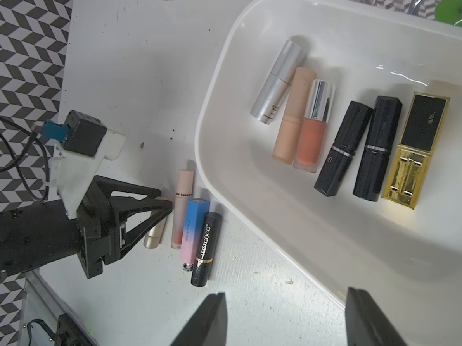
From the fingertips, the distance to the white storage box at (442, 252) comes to 6.0 inches.
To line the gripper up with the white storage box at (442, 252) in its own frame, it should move 4.7 inches right and 2.2 inches down.
